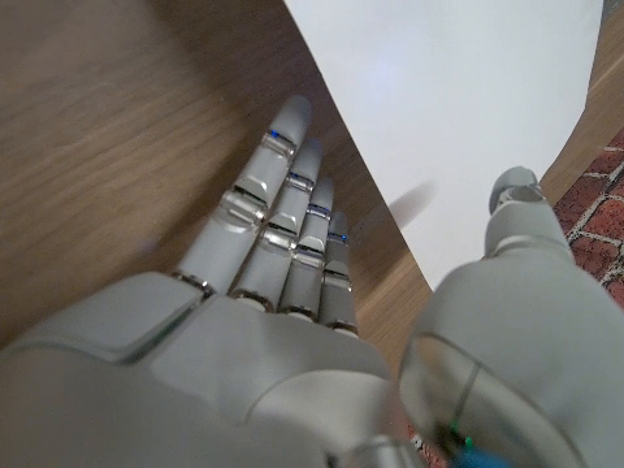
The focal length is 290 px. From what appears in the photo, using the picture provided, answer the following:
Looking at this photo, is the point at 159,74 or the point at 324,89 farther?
the point at 324,89

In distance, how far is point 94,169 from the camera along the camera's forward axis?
0.15 m

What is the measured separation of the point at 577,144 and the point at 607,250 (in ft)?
0.56

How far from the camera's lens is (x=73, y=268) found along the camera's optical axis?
0.510ft

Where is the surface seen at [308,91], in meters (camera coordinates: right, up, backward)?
(-0.001, 0.083, -0.187)

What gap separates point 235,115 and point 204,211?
0.177ft

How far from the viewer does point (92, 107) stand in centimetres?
14.0

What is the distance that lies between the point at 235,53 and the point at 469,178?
151mm

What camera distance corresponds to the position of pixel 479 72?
14.3cm

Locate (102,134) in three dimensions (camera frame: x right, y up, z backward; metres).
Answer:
(-0.095, 0.042, -0.145)

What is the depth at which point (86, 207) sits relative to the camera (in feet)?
0.49

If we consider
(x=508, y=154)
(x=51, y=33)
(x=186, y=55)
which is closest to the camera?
(x=51, y=33)

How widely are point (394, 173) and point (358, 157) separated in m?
0.09

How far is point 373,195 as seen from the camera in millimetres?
246

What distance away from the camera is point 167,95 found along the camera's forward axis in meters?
0.15

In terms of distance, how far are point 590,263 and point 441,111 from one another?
0.45 m

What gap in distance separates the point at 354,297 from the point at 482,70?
0.19 m

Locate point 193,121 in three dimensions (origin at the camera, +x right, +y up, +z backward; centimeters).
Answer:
(-6.1, 5.4, -16.1)

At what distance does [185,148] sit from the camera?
0.16 m

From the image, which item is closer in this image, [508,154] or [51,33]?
[51,33]

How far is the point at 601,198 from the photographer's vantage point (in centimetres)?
46.4

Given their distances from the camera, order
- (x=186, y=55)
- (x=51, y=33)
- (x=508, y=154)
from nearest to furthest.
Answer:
1. (x=51, y=33)
2. (x=186, y=55)
3. (x=508, y=154)

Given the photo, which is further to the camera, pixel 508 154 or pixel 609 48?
pixel 609 48
